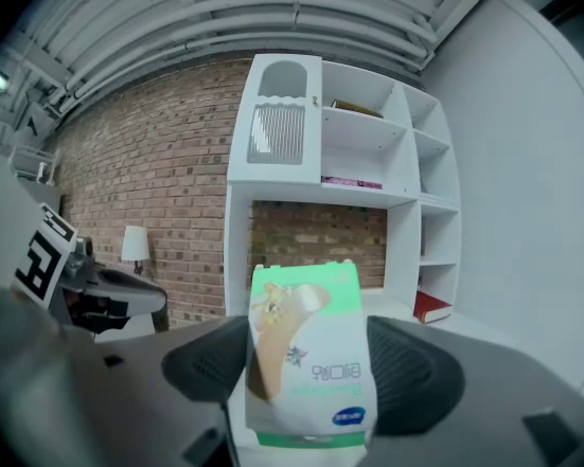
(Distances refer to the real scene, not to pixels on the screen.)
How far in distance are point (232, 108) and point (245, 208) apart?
69.6 centimetres

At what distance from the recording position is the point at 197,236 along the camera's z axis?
0.81 m

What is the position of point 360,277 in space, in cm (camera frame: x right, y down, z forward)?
(38.3, 24.9, 82.3)

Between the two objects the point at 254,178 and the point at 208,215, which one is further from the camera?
the point at 208,215

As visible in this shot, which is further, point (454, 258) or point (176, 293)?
point (176, 293)

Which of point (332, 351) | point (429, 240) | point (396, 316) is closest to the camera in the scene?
point (332, 351)

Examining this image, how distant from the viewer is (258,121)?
50.1cm

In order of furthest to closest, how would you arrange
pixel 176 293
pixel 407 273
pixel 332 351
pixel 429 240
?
pixel 176 293, pixel 429 240, pixel 407 273, pixel 332 351

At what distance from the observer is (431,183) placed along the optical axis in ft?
2.21

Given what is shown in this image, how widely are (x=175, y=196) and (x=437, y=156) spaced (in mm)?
1471

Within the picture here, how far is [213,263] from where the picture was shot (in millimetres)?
808

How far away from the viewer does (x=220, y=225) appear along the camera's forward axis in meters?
0.81

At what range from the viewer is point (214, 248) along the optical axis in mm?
810

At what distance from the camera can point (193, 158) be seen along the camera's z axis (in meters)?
0.82

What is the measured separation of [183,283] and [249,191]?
0.66m

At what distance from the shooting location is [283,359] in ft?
0.23

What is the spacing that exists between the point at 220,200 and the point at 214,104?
26.05 inches

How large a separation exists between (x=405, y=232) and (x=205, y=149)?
1126 millimetres

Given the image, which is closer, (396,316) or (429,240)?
(396,316)

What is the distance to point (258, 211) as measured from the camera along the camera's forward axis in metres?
0.82

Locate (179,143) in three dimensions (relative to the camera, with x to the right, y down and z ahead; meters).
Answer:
(-0.696, -0.554, 0.817)

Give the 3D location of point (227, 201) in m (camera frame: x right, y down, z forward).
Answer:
(-0.211, -0.104, 0.505)

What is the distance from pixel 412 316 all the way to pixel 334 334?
0.71 meters
